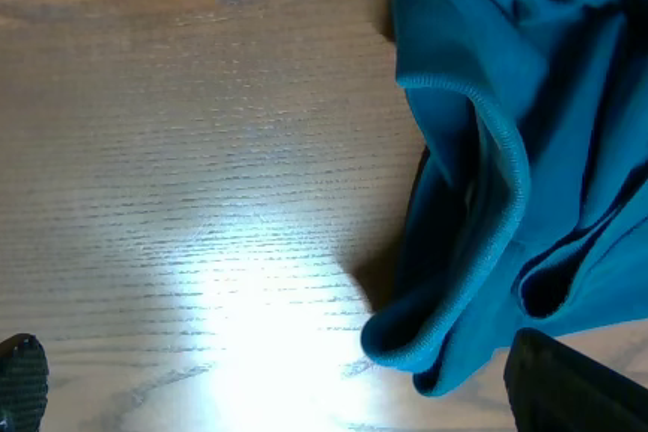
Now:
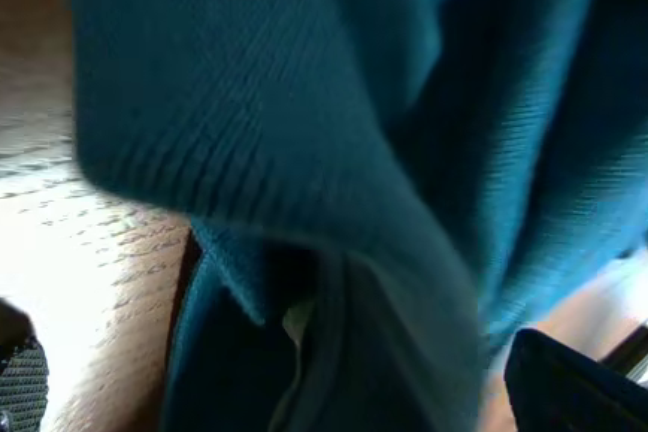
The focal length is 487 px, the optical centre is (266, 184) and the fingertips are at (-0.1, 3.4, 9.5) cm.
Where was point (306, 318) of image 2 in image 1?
[472, 190]
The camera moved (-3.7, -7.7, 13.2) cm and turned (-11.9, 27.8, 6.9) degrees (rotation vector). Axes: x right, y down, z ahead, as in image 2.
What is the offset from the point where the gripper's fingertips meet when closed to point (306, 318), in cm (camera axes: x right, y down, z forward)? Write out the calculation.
In image 1: (472, 190)
Lens distortion: small
Corrected for the turn = (472, 190) rotated by (11.9, -27.8, -6.9) degrees = (219, 80)
Disparity in y = 80 − 318 = -238 px
Pixels from centre = 80 − 184 = -104 px
Depth = (focal length × move down − pixels from centre × move ahead) ÷ disparity = (487 × (-7.7) − (-104) × 13.2) ÷ (-238) = (-3749.9 − (-1372.8)) ÷ (-238) = -2377.1 ÷ (-238) = 10.0 cm
Right of the camera = (x − centre x) × depth ÷ focal length = (306 − 266) × 10.0 ÷ 487 = 0.8 cm
Down from the camera = (y − centre y) × depth ÷ focal length = (318 − 184) × 10.0 ÷ 487 = 2.8 cm
From the fingertips = (right, down, depth) − fingertips = (0.8, 2.8, 10.0) − (-0.1, 3.4, 9.5) = (0.9, -0.6, 0.5) cm
Would closing now pinch that exact spot? maybe
